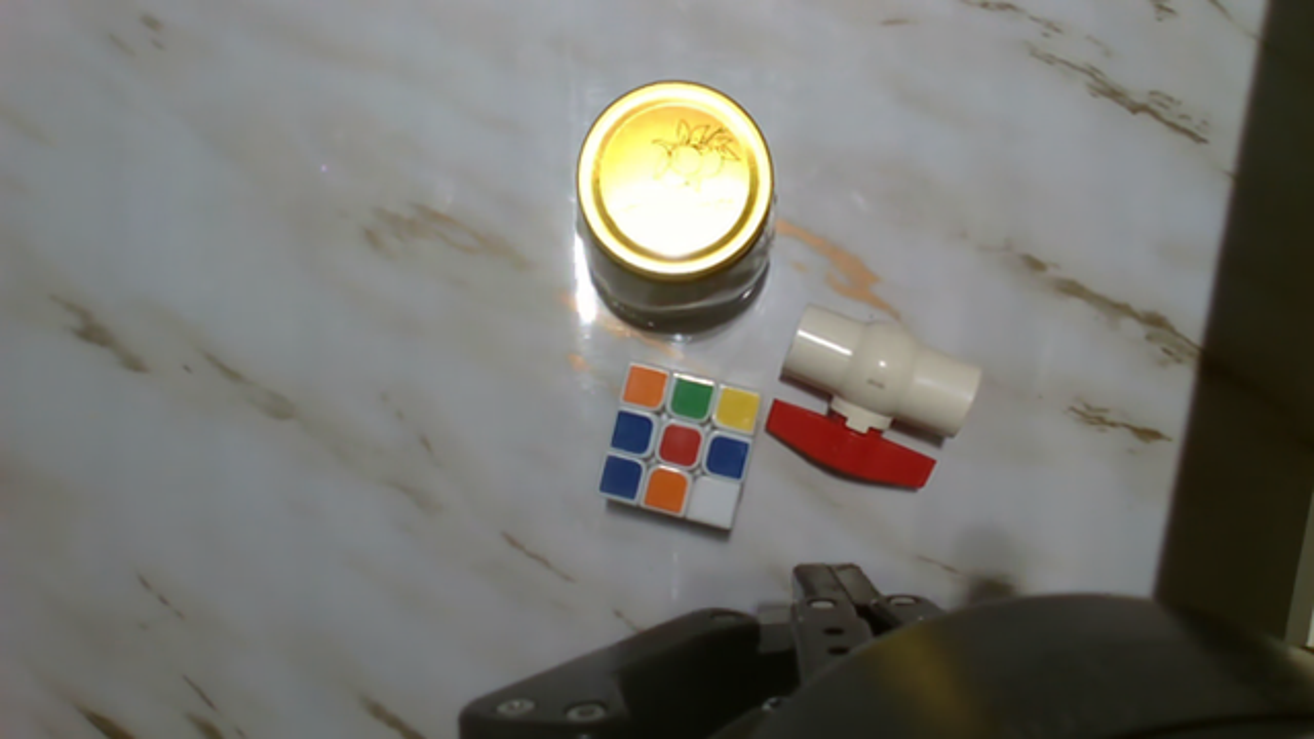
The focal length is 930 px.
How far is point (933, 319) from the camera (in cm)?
41.5
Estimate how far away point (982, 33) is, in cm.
42.2
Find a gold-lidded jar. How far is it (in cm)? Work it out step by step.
Position in the image: (672, 181)
Endpoints: (580, 206), (773, 206)
Apparent size = 773 − 580 = 193 px
Real size ≈ 6.9 cm
Depth = focal length × real size ÷ apparent size = 930 × 6.9 ÷ 193 = 33.2 cm
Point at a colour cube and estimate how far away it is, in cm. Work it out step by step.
Position in the image: (686, 417)
Endpoints: (664, 512), (698, 376)
Apparent size = √((698 − 664)² + (512 − 376)²) = 140 px
Real size ≈ 5.4 cm
Depth = focal length × real size ÷ apparent size = 930 × 5.4 ÷ 140 = 35.9 cm
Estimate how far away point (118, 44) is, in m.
0.429
